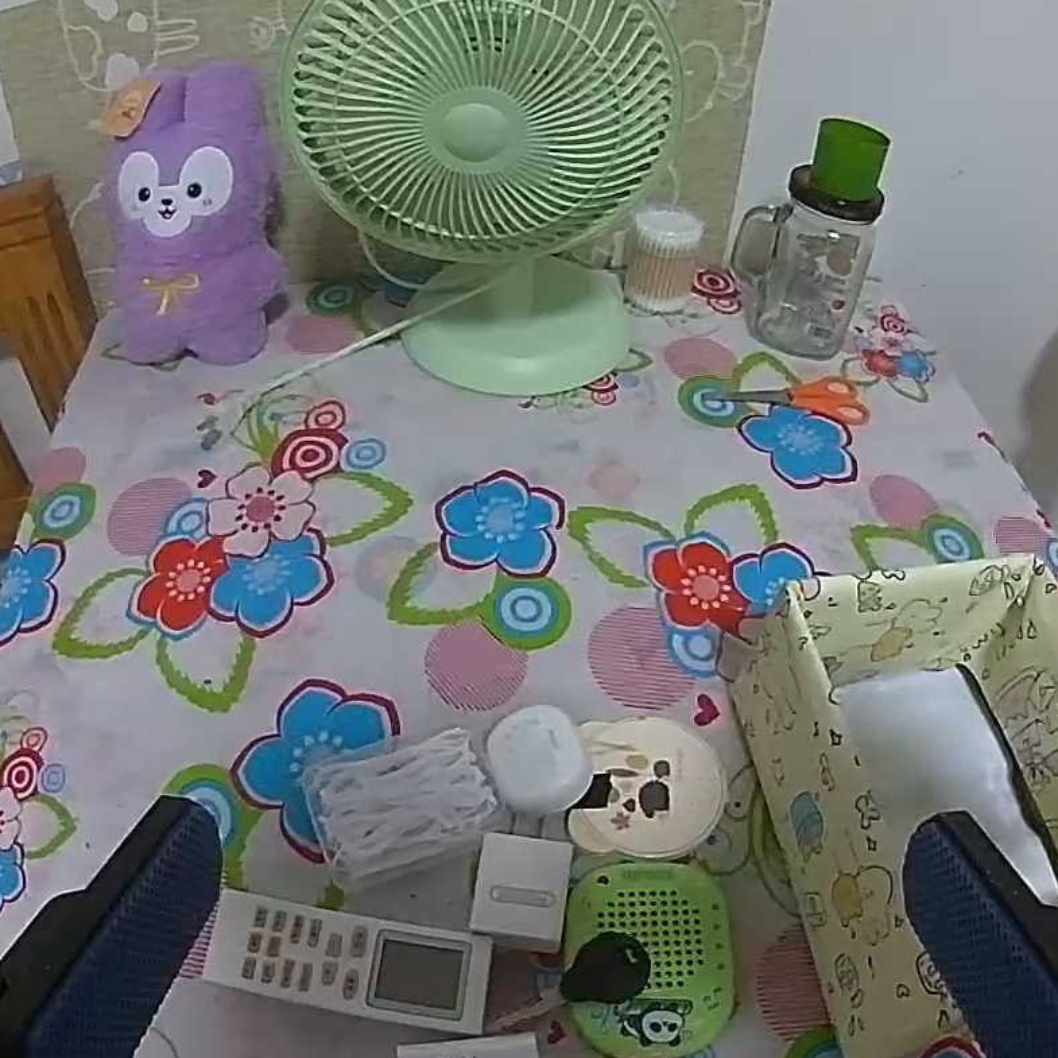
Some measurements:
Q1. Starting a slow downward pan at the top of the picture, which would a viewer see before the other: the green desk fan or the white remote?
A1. the green desk fan

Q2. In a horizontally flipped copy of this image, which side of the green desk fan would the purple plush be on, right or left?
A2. right

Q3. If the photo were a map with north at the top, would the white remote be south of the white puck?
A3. yes

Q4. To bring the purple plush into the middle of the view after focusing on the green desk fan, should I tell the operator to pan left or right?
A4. left

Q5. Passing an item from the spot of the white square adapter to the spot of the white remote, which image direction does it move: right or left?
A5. left

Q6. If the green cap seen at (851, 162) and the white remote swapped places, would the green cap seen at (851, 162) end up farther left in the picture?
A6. yes

